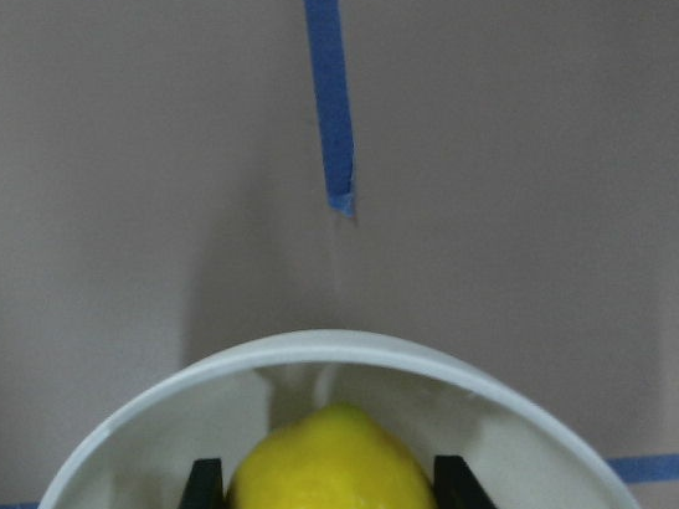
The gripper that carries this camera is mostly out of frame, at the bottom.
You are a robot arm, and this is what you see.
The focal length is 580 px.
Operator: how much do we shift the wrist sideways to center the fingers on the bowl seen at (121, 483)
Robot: Probably 59 millimeters to the left.
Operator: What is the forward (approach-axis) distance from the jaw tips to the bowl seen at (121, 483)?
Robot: That'd be 8 millimeters.
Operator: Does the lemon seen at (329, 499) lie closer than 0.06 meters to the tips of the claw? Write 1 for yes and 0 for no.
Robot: 1
